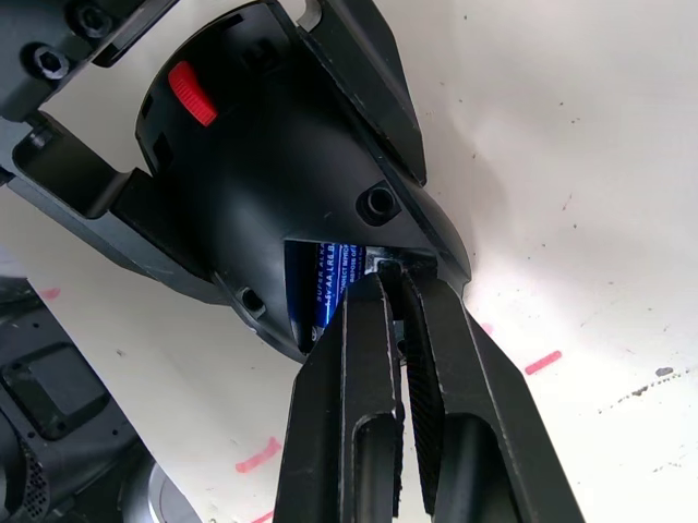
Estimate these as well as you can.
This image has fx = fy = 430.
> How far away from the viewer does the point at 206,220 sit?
11.1 cm
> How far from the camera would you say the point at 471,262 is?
12.5 cm
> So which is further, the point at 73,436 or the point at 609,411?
The point at 73,436
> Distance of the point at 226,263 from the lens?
11.2 cm
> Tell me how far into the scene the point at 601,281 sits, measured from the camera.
11.9 cm
